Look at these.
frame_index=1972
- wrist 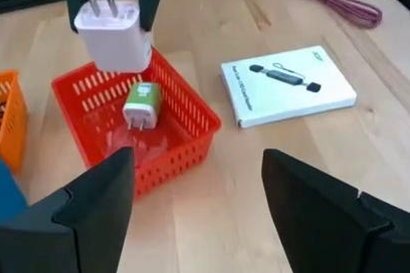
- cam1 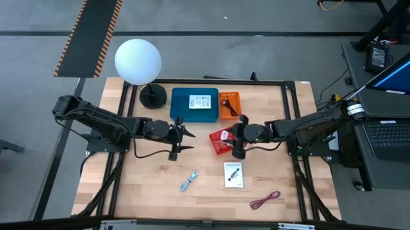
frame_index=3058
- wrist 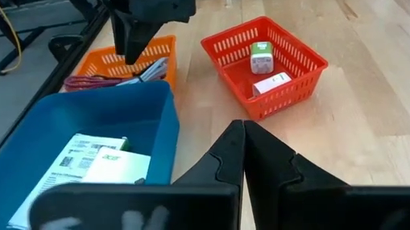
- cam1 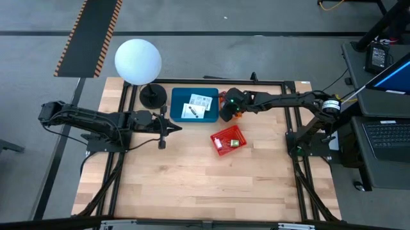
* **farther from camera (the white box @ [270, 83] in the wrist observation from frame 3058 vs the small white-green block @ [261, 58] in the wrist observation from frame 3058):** the small white-green block
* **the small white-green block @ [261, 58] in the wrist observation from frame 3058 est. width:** 3 centimetres
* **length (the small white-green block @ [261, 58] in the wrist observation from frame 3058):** 5 centimetres
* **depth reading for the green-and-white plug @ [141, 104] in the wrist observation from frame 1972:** 33 centimetres
